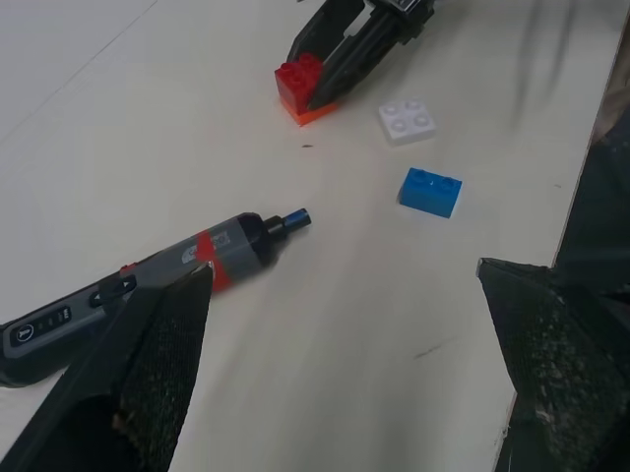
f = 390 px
(1) Set the gripper width for the small blue toy brick: how wide is it (centimetres)?
Solution: 2.2 cm
(2) Distance from camera: which is greater, the screwdriver or the small blue toy brick?
Solution: the small blue toy brick
(3) So how long's the small blue toy brick (centimetres)?
Solution: 3.1 cm
